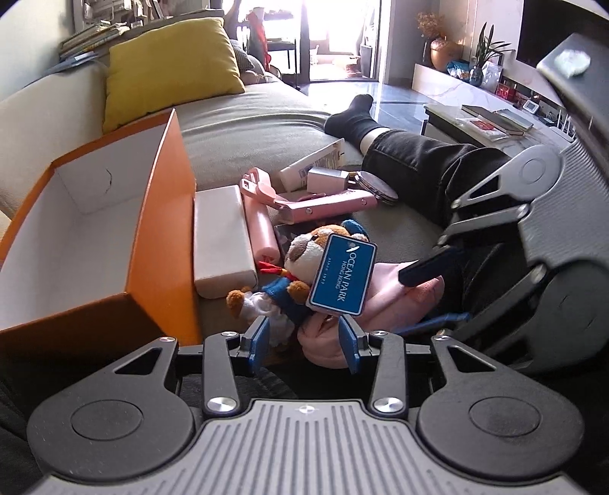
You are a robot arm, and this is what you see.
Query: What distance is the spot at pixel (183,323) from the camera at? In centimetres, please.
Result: 19.3 centimetres
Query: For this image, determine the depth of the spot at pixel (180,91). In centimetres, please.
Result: 61.7 centimetres
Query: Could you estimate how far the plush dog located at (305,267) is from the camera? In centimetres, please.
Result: 21.6 centimetres
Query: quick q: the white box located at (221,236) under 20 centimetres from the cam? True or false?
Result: False
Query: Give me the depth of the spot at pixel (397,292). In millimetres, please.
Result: 197 millimetres
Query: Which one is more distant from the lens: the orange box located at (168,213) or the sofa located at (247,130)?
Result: The sofa
